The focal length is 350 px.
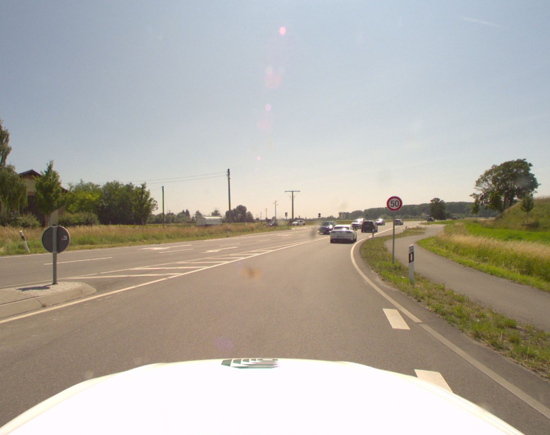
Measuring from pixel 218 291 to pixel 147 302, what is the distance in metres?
1.74

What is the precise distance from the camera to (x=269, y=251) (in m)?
19.0

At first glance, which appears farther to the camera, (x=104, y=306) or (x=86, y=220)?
(x=86, y=220)

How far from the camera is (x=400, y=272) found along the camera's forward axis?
487 inches

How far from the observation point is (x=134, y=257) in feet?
47.4

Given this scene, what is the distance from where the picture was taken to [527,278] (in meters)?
12.0

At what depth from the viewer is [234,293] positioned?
7.74m

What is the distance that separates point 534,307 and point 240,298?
20.7ft

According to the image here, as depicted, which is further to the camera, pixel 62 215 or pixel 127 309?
pixel 62 215

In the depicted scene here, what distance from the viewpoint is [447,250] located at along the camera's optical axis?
24.0 metres

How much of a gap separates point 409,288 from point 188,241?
20.9 metres

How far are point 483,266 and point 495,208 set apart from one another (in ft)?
213

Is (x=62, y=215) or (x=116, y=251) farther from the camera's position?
(x=62, y=215)

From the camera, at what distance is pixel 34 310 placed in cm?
569

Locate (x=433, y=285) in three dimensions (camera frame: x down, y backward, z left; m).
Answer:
(1.83, -9.75, -4.21)

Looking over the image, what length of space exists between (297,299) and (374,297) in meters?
1.68

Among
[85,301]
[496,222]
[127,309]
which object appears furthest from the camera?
[496,222]

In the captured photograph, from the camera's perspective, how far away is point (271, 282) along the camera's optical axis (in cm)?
911

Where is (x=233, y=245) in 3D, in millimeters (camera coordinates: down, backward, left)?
(1867, -22566, 2832)

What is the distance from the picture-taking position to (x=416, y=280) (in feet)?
34.5

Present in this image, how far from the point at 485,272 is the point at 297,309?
34.0 ft

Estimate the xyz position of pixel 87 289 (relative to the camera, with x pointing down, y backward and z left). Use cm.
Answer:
(153, -712, 408)

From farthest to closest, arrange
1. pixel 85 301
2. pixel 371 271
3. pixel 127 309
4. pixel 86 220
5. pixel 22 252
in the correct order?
pixel 86 220
pixel 22 252
pixel 371 271
pixel 85 301
pixel 127 309
